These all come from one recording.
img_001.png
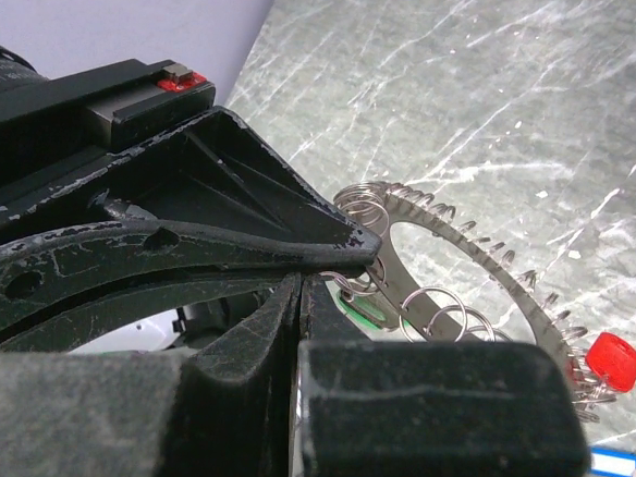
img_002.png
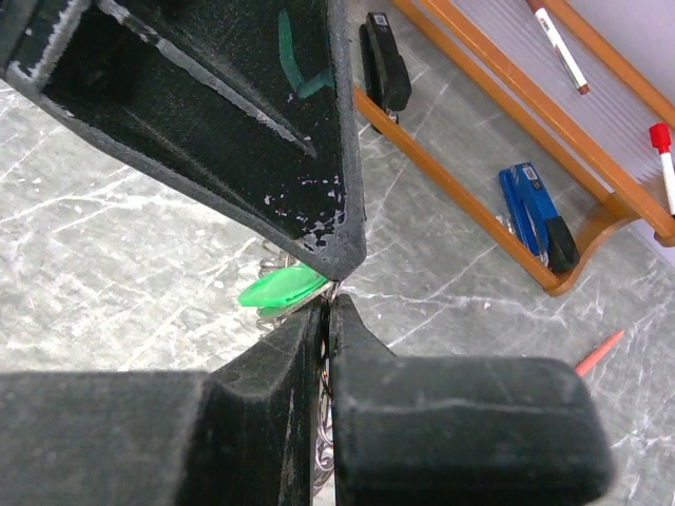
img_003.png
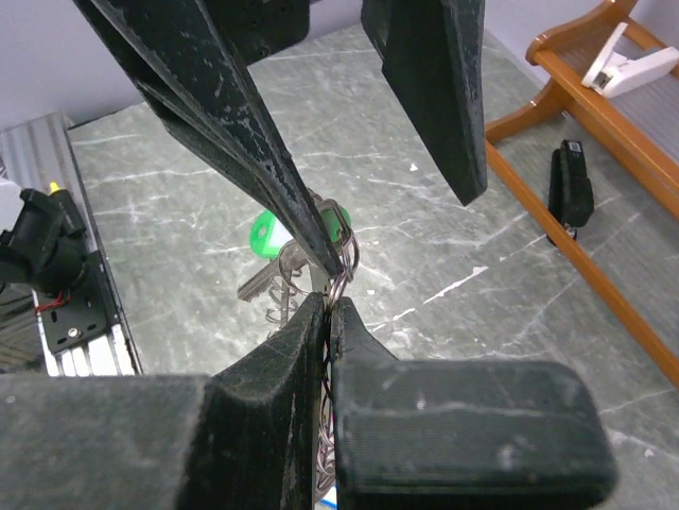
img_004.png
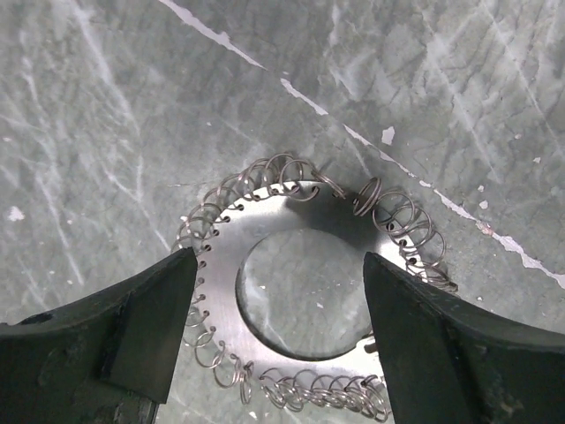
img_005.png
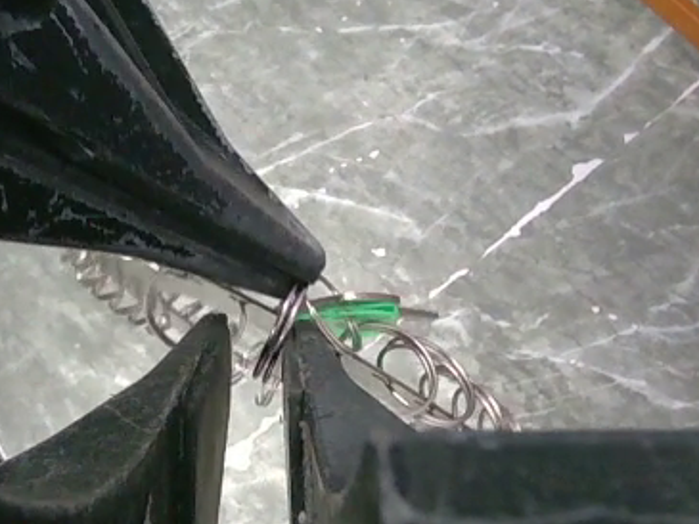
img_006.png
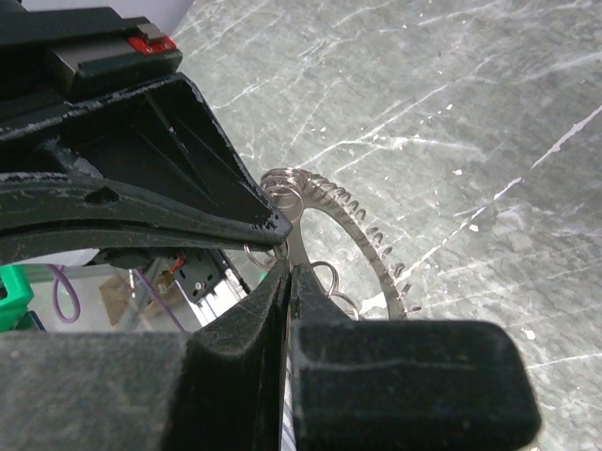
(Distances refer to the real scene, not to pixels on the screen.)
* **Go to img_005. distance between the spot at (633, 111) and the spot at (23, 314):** 43.8 centimeters
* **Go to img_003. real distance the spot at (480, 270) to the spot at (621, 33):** 30.9 centimeters
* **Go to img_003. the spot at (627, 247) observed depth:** 55.2 centimeters
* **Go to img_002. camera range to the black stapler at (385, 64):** 48.7 centimeters
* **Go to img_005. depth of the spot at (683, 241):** 48.1 centimeters
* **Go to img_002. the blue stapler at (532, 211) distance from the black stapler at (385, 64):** 25.5 centimeters
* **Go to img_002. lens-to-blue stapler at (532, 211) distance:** 51.9 centimeters
